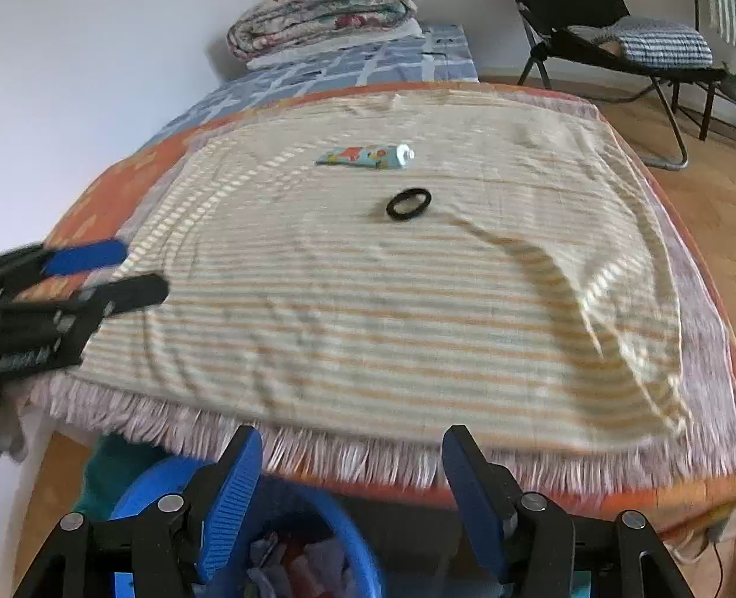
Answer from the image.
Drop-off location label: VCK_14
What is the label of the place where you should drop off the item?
The drop-off location label is VCK_14.
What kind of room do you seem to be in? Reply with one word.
Bedroom
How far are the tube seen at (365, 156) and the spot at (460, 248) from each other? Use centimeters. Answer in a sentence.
The estimated distance from the spot at (460, 248) to the tube seen at (365, 156) is 15.8 cm.
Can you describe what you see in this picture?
I see a striped, fringed blanket spread out with a colourful tube and a black ring on it, gripper fingers at the edges, a blue tub below, and a folding chair and rolled-up bedding in the background.
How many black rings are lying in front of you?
There is one black ring.
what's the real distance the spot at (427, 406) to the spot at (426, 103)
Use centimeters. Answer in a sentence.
The spot at (426, 103) lies at a distance from the spot at (427, 406) of about 41.7 cm.
